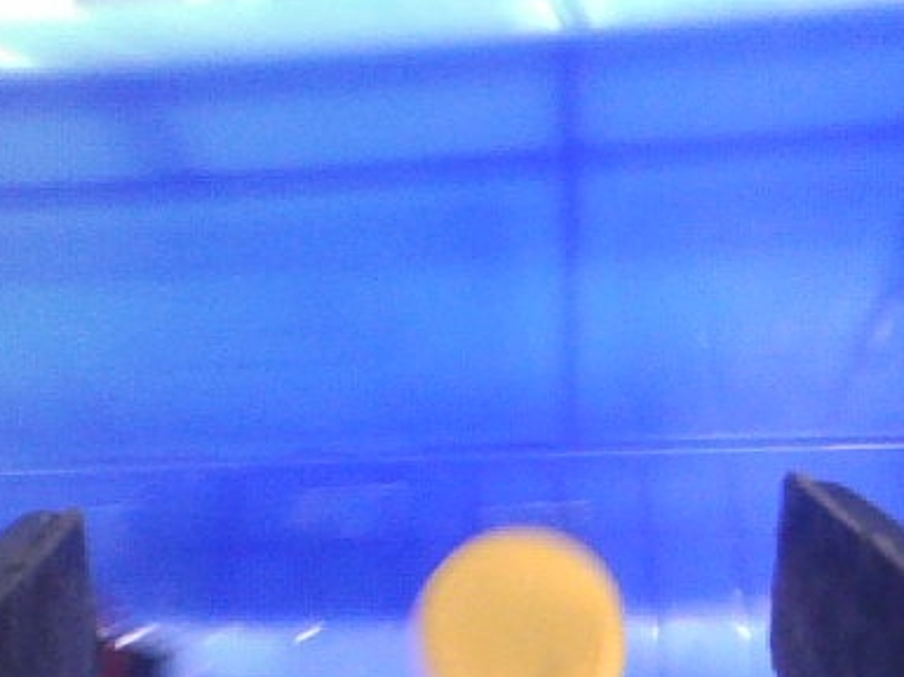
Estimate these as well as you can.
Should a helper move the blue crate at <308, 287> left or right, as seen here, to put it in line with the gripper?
right
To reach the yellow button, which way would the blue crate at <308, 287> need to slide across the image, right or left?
right
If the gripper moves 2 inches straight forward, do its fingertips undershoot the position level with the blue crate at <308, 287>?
Yep.
